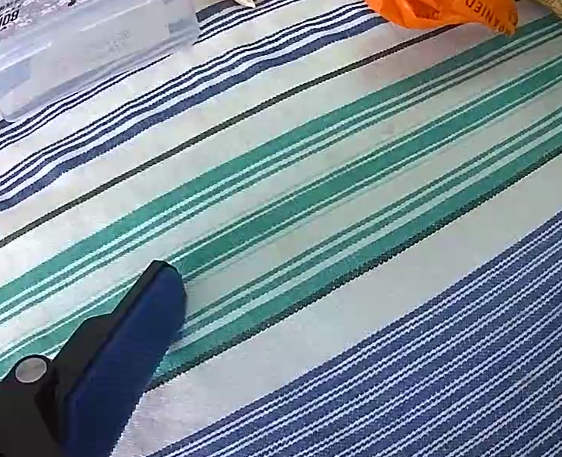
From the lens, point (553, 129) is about 124 millimetres away.
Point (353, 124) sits 137 millimetres from the camera.
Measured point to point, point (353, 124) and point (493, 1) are 56 millimetres apart.
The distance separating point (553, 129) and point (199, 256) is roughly 110 millimetres.
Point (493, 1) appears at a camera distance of 114 millimetres.
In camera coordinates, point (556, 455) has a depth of 88 millimetres.
